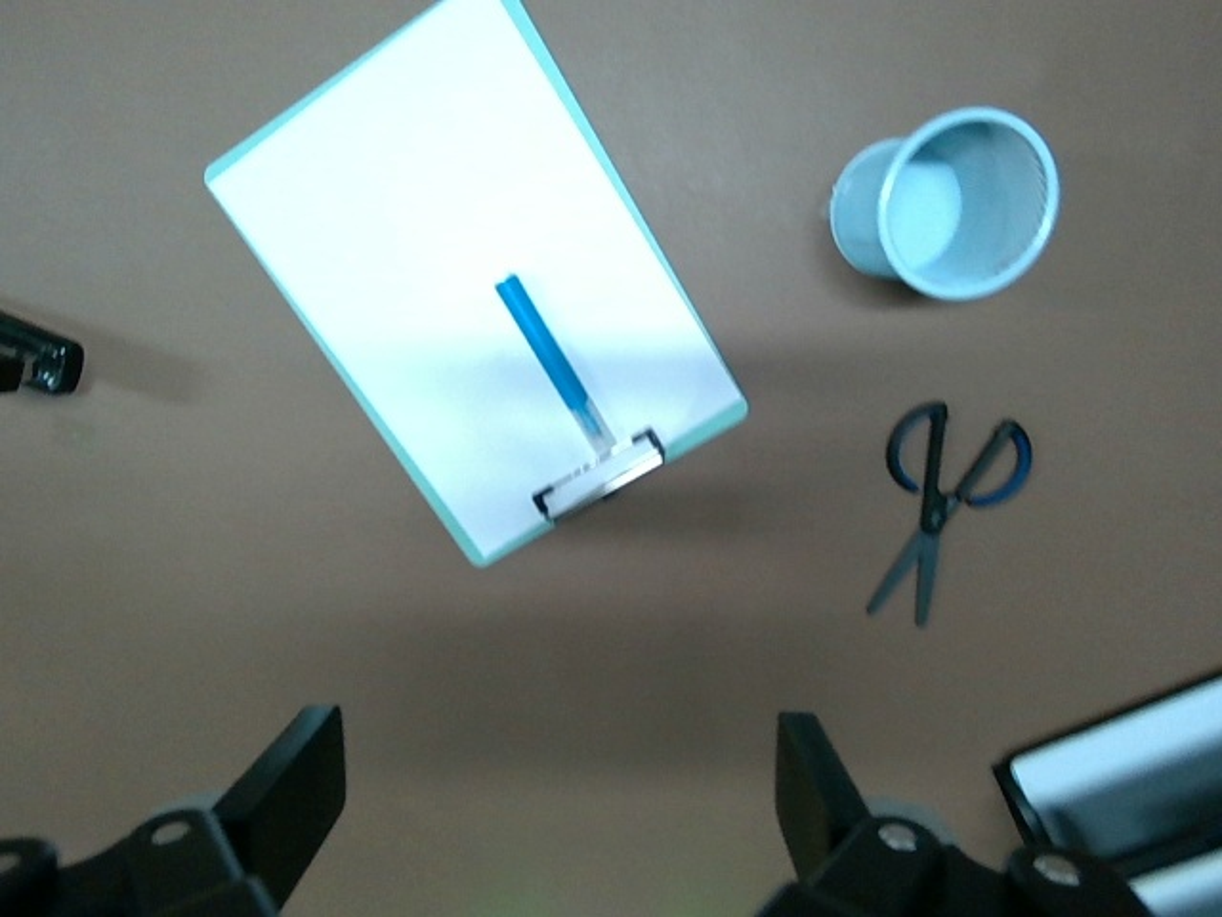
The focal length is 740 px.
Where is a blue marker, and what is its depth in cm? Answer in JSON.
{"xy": [531, 325], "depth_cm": 46.6}
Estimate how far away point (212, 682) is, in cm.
55.6
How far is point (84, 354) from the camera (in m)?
0.488
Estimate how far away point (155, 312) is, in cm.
48.1
